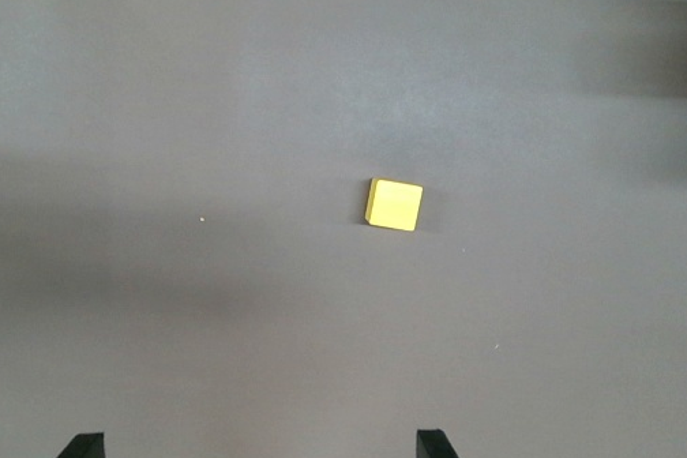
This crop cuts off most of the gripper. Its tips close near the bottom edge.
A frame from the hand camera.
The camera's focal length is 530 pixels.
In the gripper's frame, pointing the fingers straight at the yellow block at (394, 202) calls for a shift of 12.1 cm right and 6.2 cm up.
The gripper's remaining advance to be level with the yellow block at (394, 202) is 41.8 cm.
